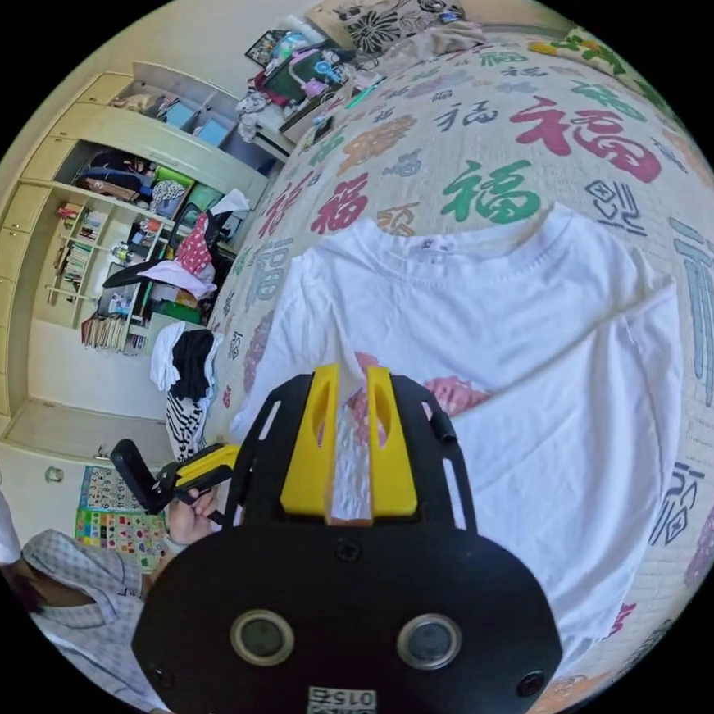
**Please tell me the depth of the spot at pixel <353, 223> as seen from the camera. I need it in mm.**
About 289 millimeters from the camera.

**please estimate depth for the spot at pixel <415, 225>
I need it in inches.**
Approximately 8.6 inches.

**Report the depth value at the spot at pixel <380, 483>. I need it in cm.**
Depth: 6.3 centimeters.

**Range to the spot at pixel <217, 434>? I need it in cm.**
Around 43.6 centimeters.

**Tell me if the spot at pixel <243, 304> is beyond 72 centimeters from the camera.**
no

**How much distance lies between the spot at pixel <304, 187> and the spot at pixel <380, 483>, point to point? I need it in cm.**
Estimated: 58.6 centimeters.

